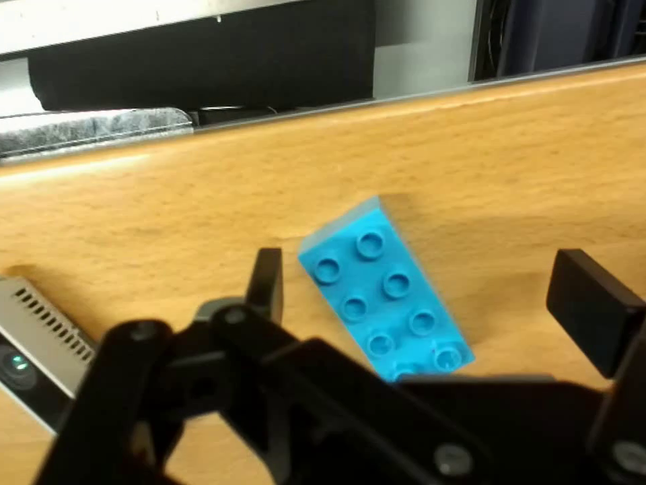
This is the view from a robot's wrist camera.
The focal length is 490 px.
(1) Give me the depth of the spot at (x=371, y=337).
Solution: 0.177 metres.
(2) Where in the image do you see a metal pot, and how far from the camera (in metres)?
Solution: I don't see the metal pot anywhere in the frame.
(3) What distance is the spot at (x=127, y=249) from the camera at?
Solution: 0.194 metres.
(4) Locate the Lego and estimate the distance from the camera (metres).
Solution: (x=384, y=297), 0.175 metres
